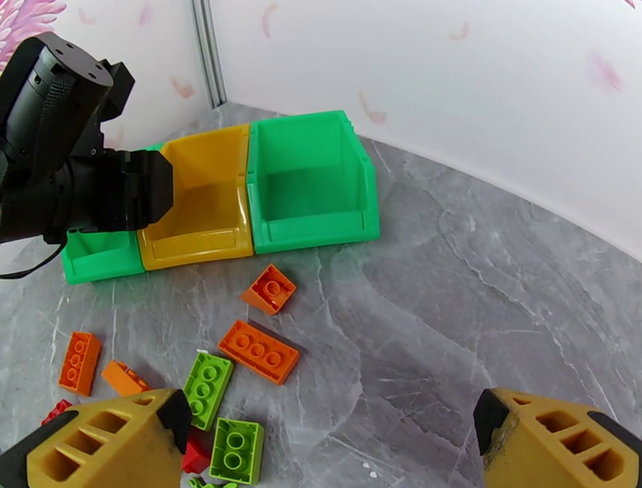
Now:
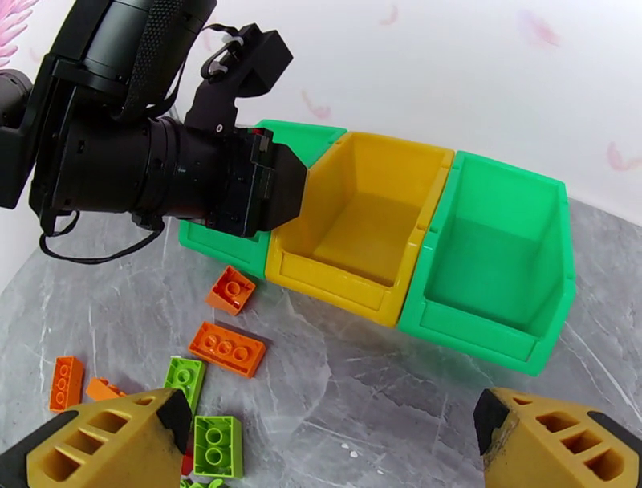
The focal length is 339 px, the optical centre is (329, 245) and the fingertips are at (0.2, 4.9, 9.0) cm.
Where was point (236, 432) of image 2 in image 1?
[259, 439]
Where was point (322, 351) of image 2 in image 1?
[356, 367]
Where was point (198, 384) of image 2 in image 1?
[224, 383]
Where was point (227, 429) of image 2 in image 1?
[250, 435]
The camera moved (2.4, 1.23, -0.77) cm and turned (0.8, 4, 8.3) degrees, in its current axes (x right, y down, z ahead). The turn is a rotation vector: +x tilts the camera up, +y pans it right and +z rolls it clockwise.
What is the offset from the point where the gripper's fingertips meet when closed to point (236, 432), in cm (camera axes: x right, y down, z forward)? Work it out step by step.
Same point in image 1: (259, 439)
Lens distortion: too large to triangulate
Depth ≈ 21.1 cm
Right of the camera ≈ -6.8 cm
Down from the camera ≈ 13.7 cm
Offset = (right, down, depth) − fingertips = (-6.8, 13.7, 21.1) − (0.2, 4.9, 9.0) = (-7.0, 8.8, 12.1) cm
Between the fingers? no
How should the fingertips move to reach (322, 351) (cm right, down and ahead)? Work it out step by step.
Same point in image 1: (356, 367)
Lens distortion: small, but the point shifts too little to triangulate reliably
Depth ≈ 26.9 cm
Right of the camera ≈ -0.6 cm
Down from the camera ≈ 8.7 cm
Offset = (right, down, depth) − fingertips = (-0.6, 8.7, 26.9) − (0.2, 4.9, 9.0) = (-0.8, 3.8, 17.9) cm
Between the fingers? no
